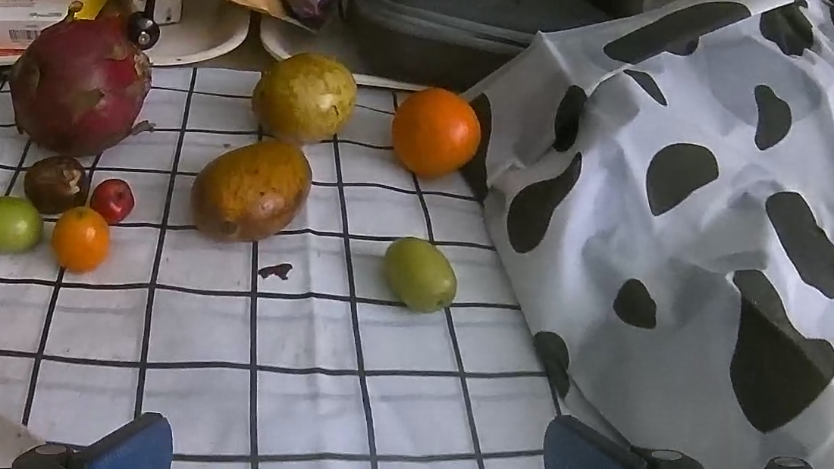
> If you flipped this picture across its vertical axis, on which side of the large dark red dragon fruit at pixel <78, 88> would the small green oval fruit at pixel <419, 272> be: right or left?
Left.
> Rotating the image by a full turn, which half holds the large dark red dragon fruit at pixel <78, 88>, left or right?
Left.
